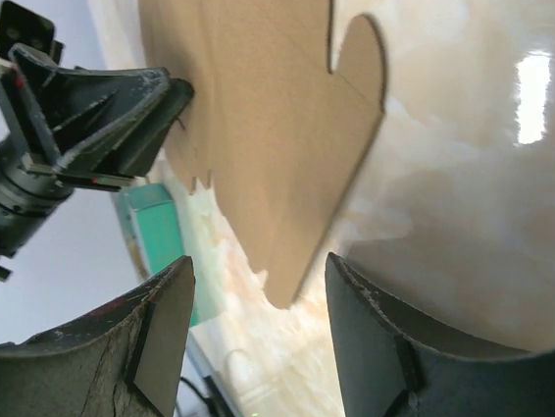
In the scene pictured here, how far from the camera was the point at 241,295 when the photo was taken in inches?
11.20

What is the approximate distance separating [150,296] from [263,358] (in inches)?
8.23

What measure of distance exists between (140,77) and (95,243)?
1.545 feet

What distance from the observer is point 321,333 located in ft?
0.610

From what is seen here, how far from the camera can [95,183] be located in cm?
25.3

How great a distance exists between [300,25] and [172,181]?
27.0cm

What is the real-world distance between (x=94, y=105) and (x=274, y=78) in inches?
5.20

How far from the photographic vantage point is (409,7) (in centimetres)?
9.1

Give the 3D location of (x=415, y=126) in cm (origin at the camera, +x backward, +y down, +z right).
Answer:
(-10.0, -2.1, 3.6)

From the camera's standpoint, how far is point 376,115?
111mm

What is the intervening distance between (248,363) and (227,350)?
0.064m

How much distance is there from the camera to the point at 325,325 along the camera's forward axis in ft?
0.588

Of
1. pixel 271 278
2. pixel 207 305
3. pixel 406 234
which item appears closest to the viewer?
pixel 406 234

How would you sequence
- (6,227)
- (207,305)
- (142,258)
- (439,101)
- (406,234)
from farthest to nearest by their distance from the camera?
1. (142,258)
2. (207,305)
3. (6,227)
4. (406,234)
5. (439,101)

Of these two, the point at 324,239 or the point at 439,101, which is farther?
the point at 324,239

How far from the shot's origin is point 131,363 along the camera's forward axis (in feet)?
0.248

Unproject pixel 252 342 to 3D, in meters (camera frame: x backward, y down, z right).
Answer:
(-0.300, 0.105, -0.020)

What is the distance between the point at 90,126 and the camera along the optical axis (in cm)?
23.4

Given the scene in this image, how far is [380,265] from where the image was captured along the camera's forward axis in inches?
5.11

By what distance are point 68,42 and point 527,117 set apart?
61.1 centimetres

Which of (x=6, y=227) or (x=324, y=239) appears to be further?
(x=6, y=227)

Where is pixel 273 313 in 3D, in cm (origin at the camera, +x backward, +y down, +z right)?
(-23.6, 6.5, -0.3)

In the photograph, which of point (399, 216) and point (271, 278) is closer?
point (399, 216)
